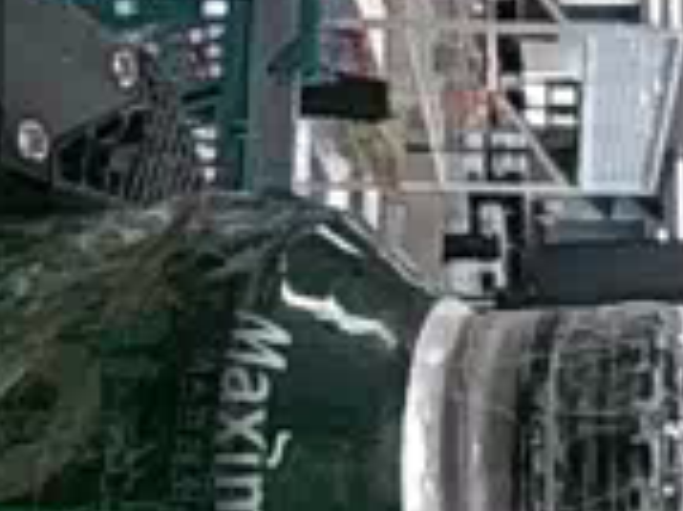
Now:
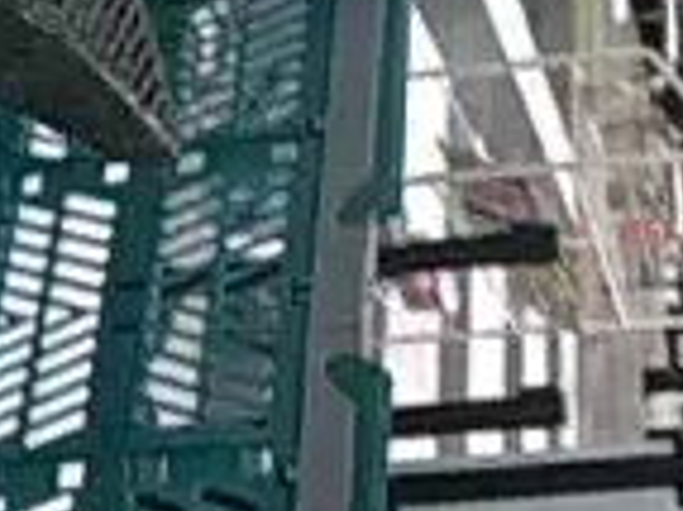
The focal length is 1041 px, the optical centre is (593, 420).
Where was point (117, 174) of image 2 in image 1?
hidden
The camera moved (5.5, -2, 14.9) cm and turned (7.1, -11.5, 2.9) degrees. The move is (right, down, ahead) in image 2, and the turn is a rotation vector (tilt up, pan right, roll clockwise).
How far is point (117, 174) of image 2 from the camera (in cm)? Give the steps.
Match in image 1: hidden, so can't triangulate
Estimated depth ≈ 57.3 cm
